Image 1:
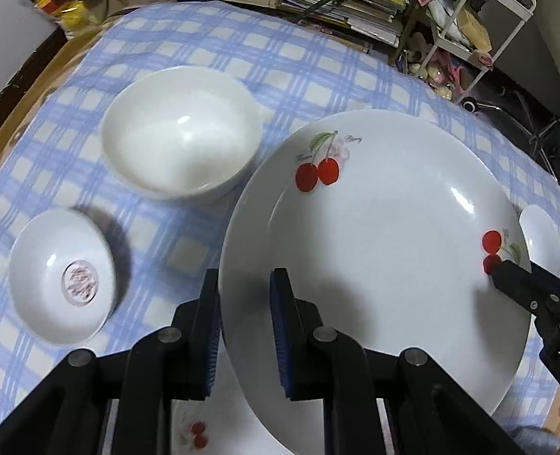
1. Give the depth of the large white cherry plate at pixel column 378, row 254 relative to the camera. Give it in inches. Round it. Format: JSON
{"answer_in": 6}
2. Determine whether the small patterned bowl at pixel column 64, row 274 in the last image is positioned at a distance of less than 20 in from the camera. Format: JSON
{"answer": true}
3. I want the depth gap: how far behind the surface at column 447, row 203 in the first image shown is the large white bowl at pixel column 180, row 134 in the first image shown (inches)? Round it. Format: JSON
{"answer_in": 4}
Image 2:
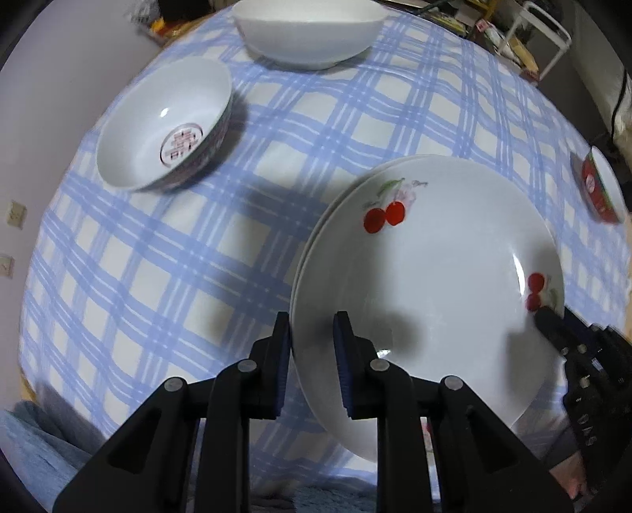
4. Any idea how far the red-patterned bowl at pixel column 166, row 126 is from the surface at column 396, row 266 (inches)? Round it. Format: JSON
{"answer_in": 8}
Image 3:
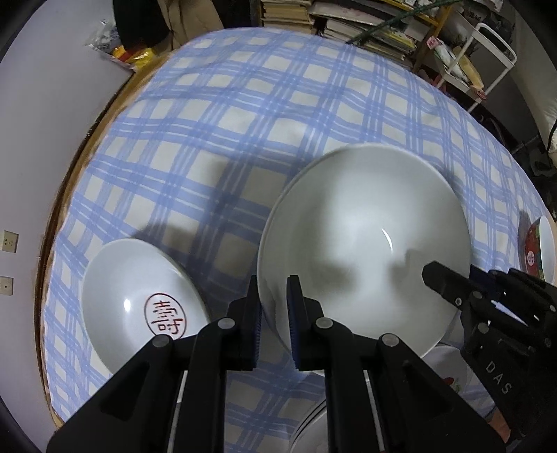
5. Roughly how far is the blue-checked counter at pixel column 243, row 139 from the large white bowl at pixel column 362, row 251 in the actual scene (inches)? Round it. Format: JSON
{"answer_in": 5}
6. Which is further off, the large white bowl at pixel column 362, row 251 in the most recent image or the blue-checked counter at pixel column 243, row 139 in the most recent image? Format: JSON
{"answer": "blue-checked counter"}
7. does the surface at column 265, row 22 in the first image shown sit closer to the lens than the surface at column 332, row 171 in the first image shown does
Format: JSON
{"answer": false}
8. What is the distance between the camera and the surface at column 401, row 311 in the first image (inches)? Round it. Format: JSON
{"answer_in": 6}
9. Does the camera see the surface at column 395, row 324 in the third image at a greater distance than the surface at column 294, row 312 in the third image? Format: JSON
{"answer": true}
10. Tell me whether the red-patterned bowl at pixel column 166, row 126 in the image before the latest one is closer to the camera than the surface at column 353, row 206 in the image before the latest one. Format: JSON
{"answer": false}
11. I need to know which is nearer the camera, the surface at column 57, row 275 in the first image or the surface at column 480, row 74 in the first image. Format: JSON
{"answer": "surface at column 57, row 275 in the first image"}
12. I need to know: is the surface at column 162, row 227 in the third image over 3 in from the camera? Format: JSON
{"answer": true}
